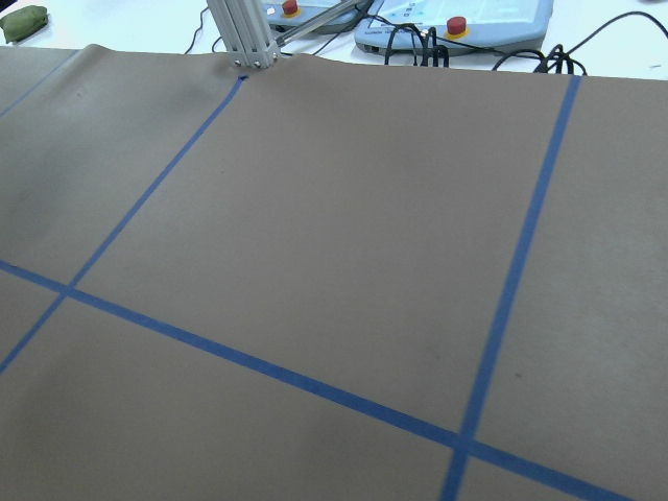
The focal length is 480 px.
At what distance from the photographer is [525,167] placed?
0.44 m

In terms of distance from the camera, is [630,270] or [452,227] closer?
[630,270]

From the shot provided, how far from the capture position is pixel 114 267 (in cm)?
48.4

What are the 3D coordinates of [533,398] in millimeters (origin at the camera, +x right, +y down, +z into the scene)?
(130, 98, 317)

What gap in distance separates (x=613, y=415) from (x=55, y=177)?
0.64m

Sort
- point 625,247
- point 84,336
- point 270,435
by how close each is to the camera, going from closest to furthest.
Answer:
1. point 270,435
2. point 625,247
3. point 84,336

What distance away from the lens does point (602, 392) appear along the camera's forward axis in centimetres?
30.9

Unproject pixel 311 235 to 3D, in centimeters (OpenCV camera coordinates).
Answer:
(-2.2, -1.3, 45.1)

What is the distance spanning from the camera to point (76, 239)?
1.718 ft

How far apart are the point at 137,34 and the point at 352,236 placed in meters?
0.93

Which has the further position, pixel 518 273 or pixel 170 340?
pixel 170 340

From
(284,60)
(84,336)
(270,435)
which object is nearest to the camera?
(270,435)

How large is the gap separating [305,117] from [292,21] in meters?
0.41

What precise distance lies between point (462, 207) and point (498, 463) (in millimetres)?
216

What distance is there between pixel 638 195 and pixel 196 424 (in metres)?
0.40

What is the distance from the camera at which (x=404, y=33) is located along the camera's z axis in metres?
0.76

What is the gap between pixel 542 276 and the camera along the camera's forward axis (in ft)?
1.22

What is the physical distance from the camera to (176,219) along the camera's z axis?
50.7 centimetres

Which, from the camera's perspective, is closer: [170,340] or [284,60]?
[170,340]

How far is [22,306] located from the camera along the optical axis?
478mm

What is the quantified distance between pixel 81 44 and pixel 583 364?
4.082 ft

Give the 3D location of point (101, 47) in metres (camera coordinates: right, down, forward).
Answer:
(-0.394, -0.340, 0.812)

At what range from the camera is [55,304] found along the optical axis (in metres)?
0.47
